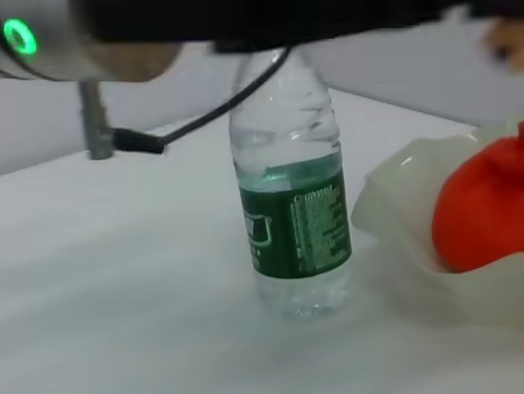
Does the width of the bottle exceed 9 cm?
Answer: no
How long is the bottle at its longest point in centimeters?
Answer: 13.6 cm
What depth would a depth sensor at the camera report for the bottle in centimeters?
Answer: 41.7 cm
